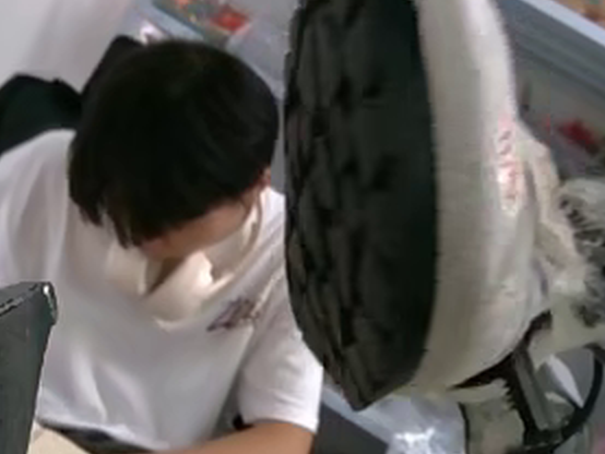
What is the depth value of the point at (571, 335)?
about 28.4 cm
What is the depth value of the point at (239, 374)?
about 105.1 cm
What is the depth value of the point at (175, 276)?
about 98.1 cm
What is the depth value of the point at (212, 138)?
about 87.1 cm
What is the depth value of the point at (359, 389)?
about 24.8 cm
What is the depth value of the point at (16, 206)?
about 97.1 cm
